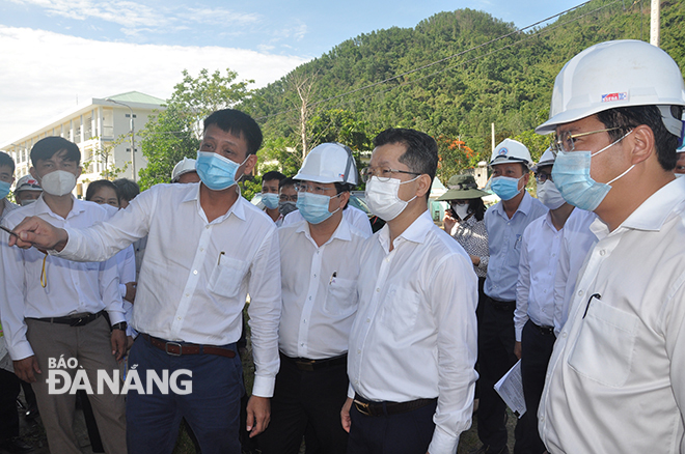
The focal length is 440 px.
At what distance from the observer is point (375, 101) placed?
6812cm

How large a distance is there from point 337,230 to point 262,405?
1.22m

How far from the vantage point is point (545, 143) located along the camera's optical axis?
33.4 metres

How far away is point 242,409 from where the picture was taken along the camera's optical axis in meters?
3.74

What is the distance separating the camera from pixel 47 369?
10.2ft

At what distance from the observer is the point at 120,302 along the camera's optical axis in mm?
3578

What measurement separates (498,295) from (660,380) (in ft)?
9.58

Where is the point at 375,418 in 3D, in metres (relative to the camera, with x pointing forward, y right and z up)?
(2.10, 0.16, -0.91)

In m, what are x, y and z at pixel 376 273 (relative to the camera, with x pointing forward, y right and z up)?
(2.30, 0.18, -0.24)

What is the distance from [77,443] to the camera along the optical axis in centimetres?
315

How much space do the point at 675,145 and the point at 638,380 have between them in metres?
0.73

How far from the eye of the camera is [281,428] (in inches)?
111

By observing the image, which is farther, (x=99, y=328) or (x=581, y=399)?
(x=99, y=328)

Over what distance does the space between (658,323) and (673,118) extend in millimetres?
650

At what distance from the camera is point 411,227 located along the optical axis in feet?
7.24

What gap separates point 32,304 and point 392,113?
58.9 m

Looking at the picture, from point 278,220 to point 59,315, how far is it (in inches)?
120

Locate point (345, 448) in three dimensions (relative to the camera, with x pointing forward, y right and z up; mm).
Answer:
(2801, 16, -1403)

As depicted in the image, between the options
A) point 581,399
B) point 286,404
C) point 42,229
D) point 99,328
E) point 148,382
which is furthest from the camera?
point 99,328

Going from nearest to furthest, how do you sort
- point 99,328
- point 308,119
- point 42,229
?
point 42,229 → point 99,328 → point 308,119

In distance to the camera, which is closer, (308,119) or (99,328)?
(99,328)

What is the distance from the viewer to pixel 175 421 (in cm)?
250

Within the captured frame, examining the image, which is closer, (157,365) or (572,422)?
(572,422)
